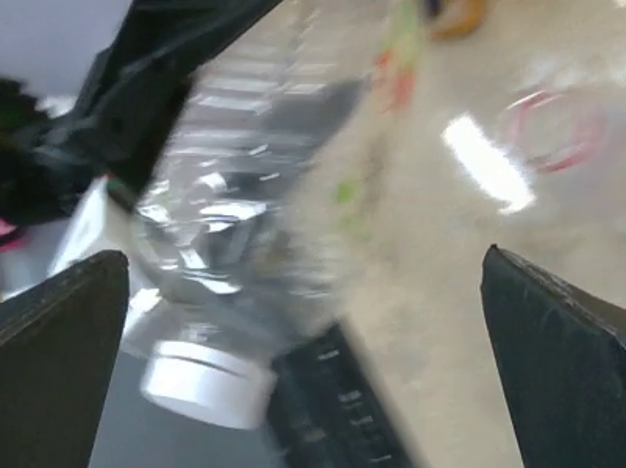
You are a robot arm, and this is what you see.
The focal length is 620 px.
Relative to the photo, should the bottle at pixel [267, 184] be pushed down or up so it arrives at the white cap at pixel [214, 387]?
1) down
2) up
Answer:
1) down
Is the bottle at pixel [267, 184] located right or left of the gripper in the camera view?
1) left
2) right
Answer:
1) left
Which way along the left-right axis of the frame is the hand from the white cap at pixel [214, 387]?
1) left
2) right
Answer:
2) right
